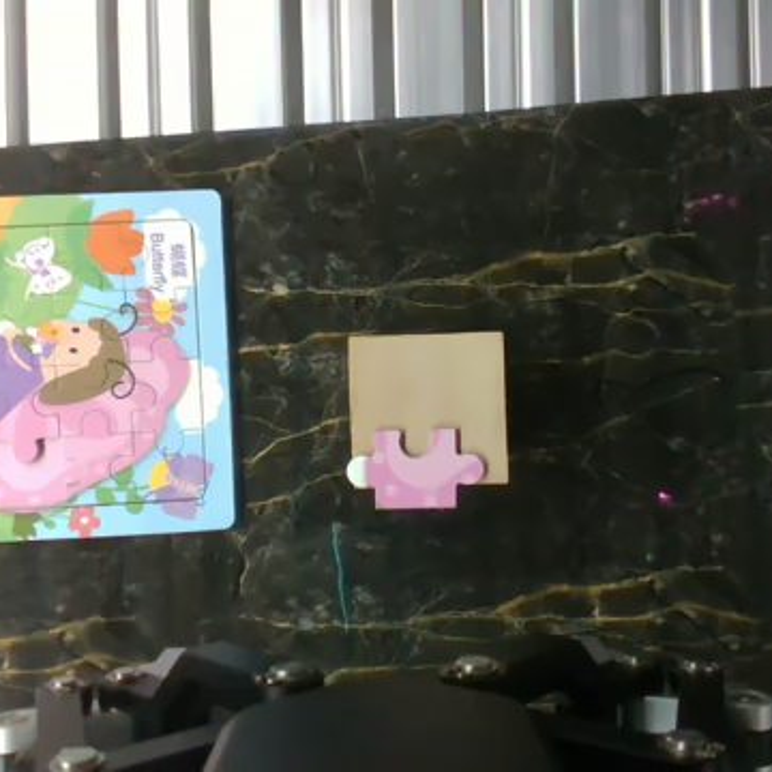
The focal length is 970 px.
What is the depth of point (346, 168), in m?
0.426
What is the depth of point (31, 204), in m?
0.419
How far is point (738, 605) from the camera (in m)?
0.431
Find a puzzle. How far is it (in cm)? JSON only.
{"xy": [56, 339], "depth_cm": 41.8}
